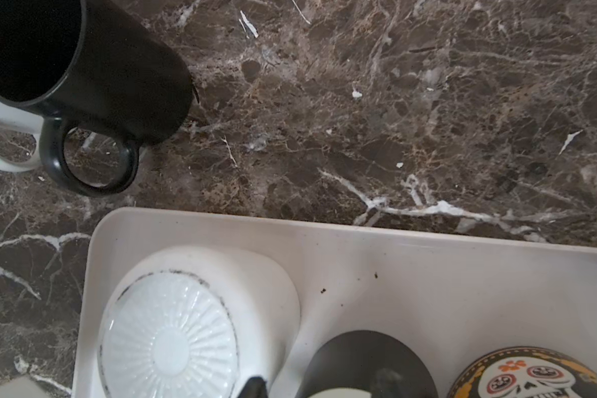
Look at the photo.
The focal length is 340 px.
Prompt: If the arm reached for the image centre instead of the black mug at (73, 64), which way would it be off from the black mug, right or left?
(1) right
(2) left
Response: (1) right

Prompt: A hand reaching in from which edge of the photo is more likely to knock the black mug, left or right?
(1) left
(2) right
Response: (1) left

